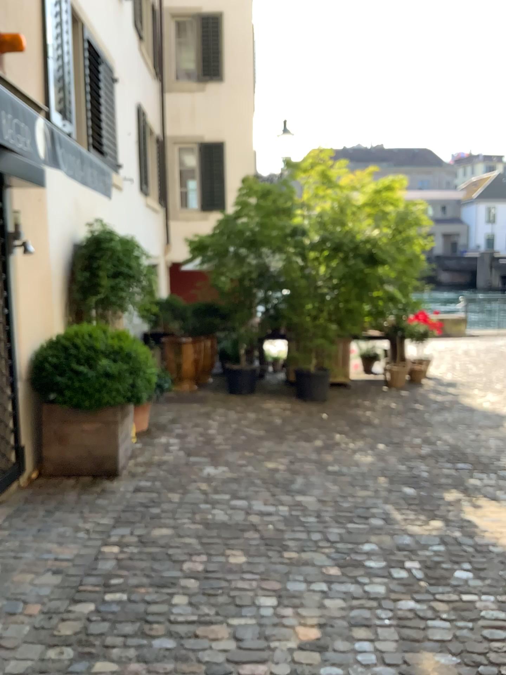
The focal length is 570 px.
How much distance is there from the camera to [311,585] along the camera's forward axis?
2756mm

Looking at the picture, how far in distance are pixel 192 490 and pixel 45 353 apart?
1488 mm

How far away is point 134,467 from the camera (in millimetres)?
4535

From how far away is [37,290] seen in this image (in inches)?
169

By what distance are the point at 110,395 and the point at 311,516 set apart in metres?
1.71

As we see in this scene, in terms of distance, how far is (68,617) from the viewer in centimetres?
243

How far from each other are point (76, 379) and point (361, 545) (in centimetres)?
231

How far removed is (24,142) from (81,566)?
202 cm

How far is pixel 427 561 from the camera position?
120 inches

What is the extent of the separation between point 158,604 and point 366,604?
37.3 inches

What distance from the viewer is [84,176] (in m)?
3.15

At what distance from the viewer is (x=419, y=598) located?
8.77ft

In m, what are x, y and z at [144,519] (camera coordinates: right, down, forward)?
(-0.67, 1.12, 3.48)

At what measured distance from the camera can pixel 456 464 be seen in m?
4.80

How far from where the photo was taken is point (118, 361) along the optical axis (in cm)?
432

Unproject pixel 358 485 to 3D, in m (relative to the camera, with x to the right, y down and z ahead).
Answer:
(0.77, 1.11, 4.22)

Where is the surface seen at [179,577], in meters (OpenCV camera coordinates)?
(-0.37, 1.18, 2.79)

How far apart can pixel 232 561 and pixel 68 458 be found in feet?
6.11
